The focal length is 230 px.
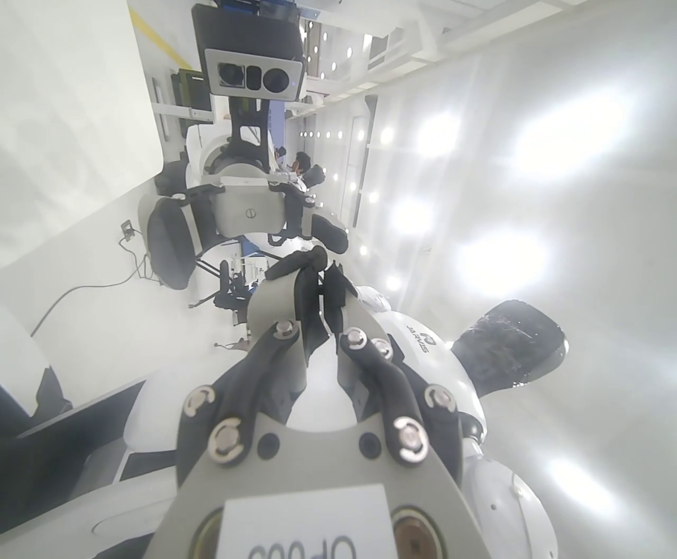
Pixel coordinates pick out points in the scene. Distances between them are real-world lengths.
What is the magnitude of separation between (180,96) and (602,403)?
19.812 feet

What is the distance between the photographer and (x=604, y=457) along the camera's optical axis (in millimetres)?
2849

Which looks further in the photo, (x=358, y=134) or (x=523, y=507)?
(x=358, y=134)

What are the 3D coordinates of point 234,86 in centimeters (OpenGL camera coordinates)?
(-6.2, 13.1, -16.1)

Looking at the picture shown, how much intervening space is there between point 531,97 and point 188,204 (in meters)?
5.238

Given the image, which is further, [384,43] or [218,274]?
[384,43]

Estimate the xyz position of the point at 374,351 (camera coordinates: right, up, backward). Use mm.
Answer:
(18, -27, -86)

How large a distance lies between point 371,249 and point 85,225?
5880mm

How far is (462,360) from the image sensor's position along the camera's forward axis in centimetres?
55.3

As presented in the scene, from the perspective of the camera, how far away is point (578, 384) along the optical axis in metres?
3.067

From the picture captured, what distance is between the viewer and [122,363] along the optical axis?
5.188ft

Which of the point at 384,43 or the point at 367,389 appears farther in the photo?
the point at 384,43

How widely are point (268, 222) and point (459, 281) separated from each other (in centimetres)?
514.2

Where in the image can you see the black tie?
(310, 260)

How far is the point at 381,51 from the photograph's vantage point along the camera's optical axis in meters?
5.120

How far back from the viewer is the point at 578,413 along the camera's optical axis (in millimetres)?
3055

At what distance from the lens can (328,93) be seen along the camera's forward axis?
624.5 cm

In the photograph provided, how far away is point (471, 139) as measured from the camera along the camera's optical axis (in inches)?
165.08
